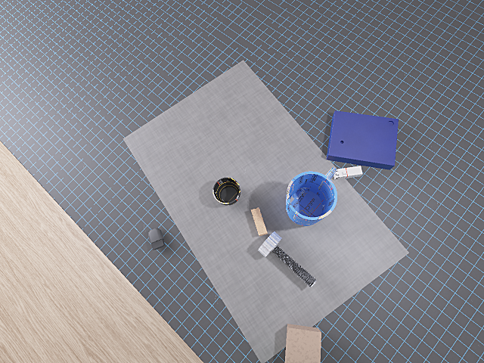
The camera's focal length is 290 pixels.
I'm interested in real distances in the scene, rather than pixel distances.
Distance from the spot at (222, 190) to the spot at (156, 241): 16.8 cm
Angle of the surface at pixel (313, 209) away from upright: 90°
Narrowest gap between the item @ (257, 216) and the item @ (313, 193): 5.0 cm
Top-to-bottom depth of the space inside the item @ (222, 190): 4.1 cm
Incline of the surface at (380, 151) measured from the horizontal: 0°
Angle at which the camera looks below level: 73°
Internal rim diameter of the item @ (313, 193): 7.5 cm
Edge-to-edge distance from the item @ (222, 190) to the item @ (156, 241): 13.2 cm
